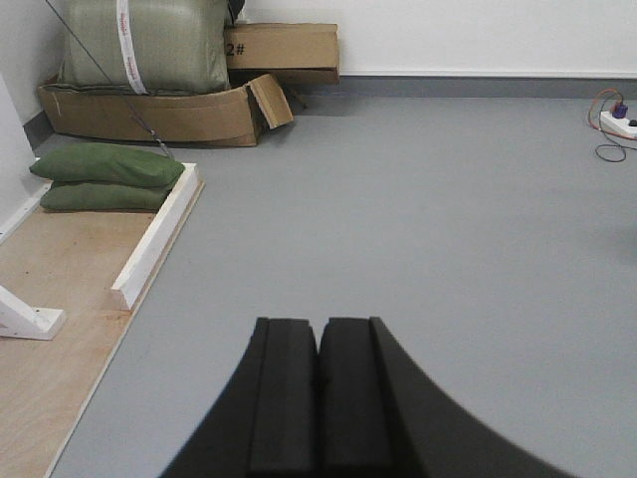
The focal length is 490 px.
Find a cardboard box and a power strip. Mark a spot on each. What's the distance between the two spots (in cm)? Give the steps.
Cardboard box: at (297, 52), depth ~ 214.5 cm
Power strip: at (613, 124), depth ~ 216.8 cm
Difference in the image plane ~ 141.4 cm
Depth difference = 216.8 - 214.5 = 2.3 cm
Straight-line distance = sqrt(difference in the image plane**2 + depth difference**2) = sqrt(141.4**2 + 2.3**2) = 141.4 cm
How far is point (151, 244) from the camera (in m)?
1.48
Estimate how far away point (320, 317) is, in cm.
132.2
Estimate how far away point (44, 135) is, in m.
2.23
